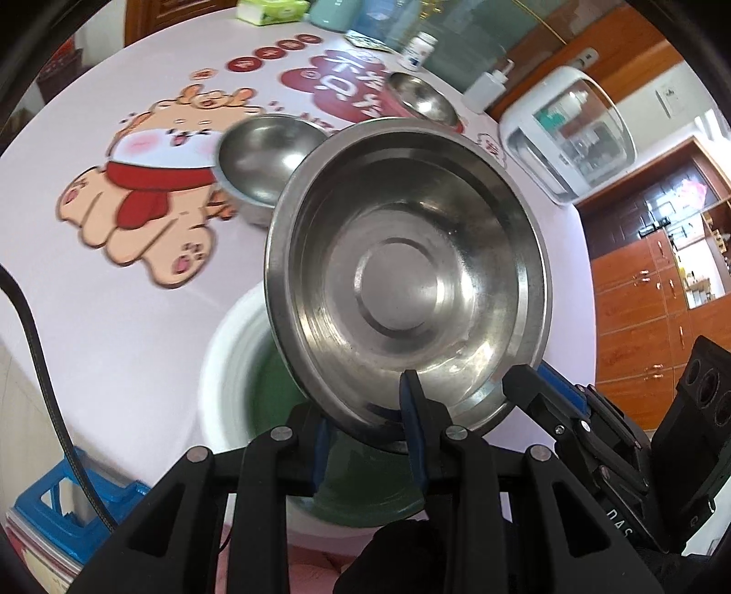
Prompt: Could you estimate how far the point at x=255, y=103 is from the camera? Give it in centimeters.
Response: ~26.1 cm

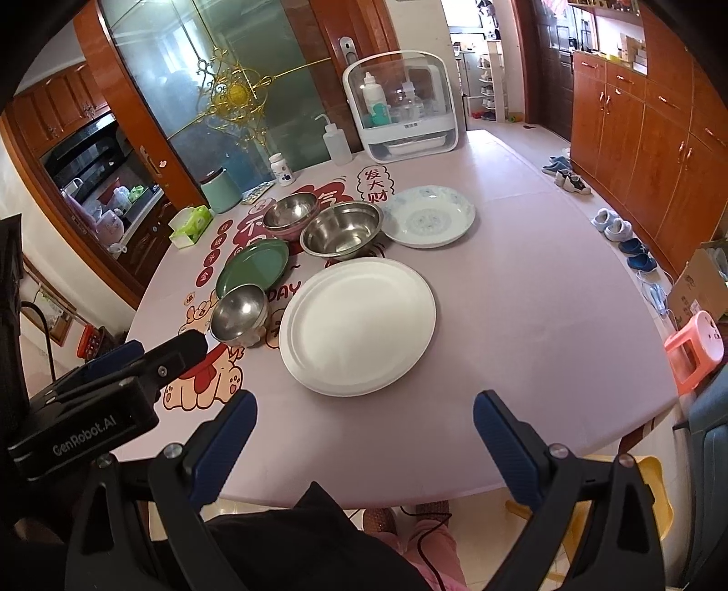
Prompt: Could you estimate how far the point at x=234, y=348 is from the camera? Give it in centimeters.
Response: ~43.8 cm

